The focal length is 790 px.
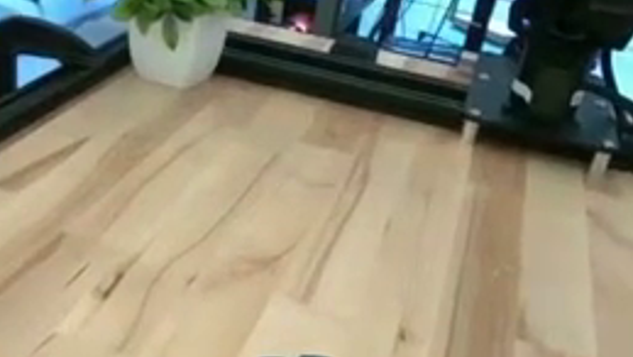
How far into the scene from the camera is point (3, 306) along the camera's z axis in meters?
0.384

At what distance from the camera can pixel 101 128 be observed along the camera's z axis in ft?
1.965

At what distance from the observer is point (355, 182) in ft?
1.932

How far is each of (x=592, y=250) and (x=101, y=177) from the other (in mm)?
336

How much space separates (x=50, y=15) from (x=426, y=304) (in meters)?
3.432

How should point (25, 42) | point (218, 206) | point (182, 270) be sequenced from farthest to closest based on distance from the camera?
point (25, 42), point (218, 206), point (182, 270)

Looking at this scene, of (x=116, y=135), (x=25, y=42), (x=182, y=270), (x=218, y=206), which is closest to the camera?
(x=182, y=270)

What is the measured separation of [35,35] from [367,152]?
0.290 meters

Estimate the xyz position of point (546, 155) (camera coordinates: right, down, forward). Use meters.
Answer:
(0.190, -0.018, 0.697)

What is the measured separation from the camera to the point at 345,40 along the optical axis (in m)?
0.854

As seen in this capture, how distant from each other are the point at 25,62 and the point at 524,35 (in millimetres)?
427

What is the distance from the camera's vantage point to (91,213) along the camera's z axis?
483mm

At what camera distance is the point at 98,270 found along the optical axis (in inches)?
16.91

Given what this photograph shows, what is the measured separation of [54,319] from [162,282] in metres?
0.067

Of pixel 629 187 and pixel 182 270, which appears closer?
pixel 182 270

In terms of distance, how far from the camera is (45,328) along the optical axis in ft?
1.230

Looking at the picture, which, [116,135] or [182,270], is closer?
[182,270]

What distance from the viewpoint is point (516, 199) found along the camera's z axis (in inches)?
24.00

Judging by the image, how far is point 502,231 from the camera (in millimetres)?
559

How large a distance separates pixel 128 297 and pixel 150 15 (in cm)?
30.0

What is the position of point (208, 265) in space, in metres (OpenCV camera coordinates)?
(-0.063, 0.051, 0.455)

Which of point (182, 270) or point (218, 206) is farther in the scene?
point (218, 206)

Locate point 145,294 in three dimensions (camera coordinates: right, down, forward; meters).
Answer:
(-0.092, 0.062, 0.416)
